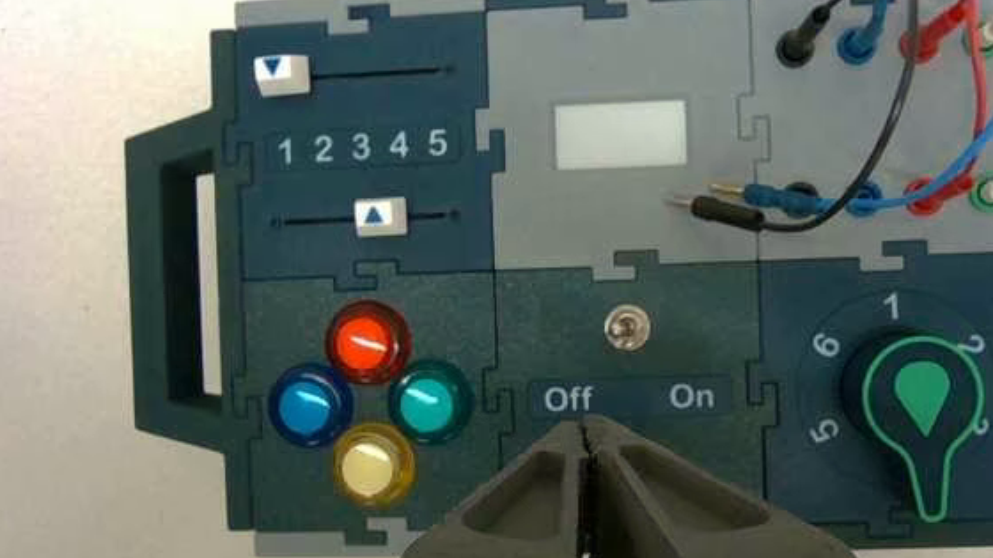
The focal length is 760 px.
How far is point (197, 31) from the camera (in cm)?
38.5
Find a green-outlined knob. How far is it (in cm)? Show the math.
Position in the image: (914, 381)
Edges: (883, 446), (981, 378)
Span in pixels = sqrt((981 - 883)^2 + (446 - 378)^2) = 119 px
Real span ≈ 4.1 cm
Depth = focal length * real span / span in pixels = 760 * 4.1 / 119 = 26.2 cm
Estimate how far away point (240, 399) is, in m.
0.296
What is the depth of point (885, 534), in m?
0.280
